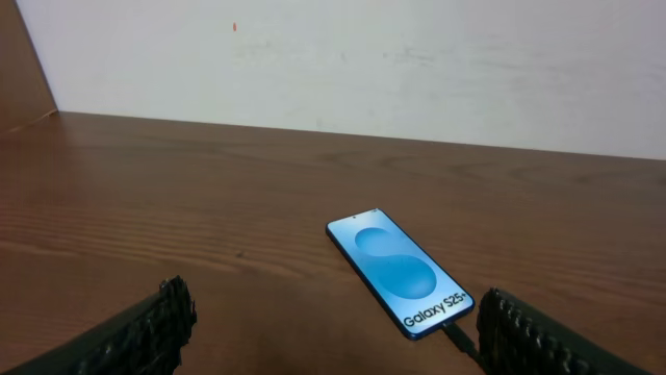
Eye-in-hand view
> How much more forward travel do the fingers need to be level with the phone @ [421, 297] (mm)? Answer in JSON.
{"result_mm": 155}
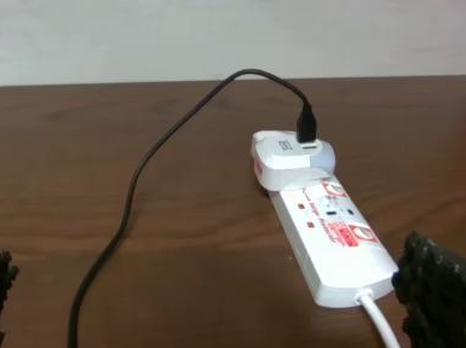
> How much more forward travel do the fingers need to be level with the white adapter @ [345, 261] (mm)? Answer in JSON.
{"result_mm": 145}
